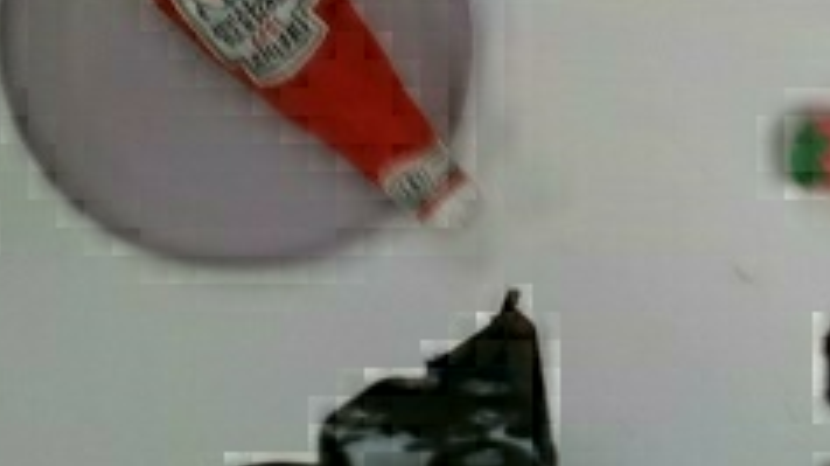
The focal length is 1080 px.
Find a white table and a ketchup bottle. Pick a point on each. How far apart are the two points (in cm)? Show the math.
White table: pixel (246, 345), depth ≈ 57.9 cm
Ketchup bottle: pixel (292, 50), depth ≈ 52.4 cm
Offset across the image ≈ 15.6 cm
Depth offset = 57.9 - 52.4 = 5.5 cm
Straight-line distance = sqrt(offset across the image^2 + depth offset^2) = sqrt(15.6^2 + 5.5^2) = 16.5 cm
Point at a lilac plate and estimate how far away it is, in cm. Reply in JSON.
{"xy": [89, 120], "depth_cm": 55.5}
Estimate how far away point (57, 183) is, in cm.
55.3
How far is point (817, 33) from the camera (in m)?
0.597
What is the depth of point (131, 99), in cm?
55.8
